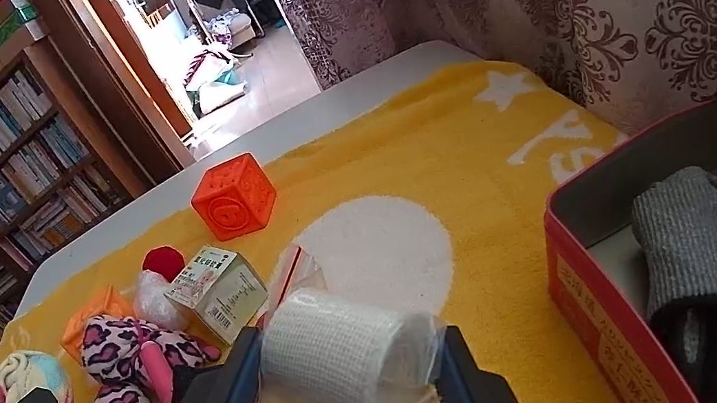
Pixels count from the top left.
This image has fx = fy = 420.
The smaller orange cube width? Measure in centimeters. 7.2 cm
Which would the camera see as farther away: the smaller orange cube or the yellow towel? The smaller orange cube
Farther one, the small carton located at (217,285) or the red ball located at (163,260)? The red ball
